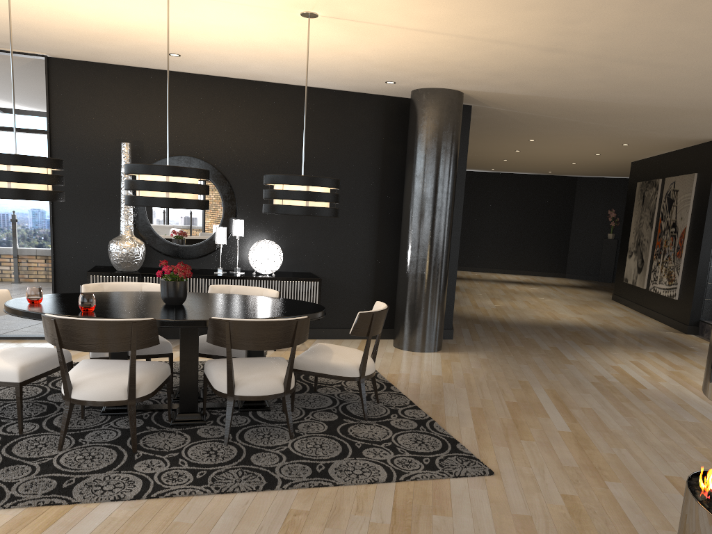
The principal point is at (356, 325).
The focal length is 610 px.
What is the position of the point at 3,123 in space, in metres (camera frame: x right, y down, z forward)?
(-3.34, -1.92, 5.81)

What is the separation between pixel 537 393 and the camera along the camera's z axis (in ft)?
17.6

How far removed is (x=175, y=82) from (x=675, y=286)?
7.64 m

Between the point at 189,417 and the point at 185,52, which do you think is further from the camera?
the point at 185,52

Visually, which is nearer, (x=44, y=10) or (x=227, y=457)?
(x=227, y=457)

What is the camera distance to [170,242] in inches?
252

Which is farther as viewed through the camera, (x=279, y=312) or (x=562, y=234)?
(x=562, y=234)

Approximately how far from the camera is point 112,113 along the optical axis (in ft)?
19.8

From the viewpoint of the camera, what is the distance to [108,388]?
3524 millimetres

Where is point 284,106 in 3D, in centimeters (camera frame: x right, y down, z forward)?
(-75, -232, 647)

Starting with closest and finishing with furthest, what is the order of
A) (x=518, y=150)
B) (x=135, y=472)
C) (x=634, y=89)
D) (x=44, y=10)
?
1. (x=135, y=472)
2. (x=44, y=10)
3. (x=634, y=89)
4. (x=518, y=150)

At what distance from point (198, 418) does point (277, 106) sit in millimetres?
3770

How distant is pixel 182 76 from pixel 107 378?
3.81 m

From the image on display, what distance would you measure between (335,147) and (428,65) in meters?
1.66

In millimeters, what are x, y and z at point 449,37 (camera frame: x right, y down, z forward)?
(675, -2079, 4431)

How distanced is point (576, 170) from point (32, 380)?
13767 mm

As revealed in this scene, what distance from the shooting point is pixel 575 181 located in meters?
16.5

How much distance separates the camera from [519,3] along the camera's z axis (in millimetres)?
3652

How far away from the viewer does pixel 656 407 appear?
5.16m

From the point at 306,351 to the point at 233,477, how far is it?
4.51ft

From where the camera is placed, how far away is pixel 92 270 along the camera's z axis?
19.3 ft

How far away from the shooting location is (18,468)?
326 cm

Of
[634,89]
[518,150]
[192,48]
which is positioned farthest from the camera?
[518,150]
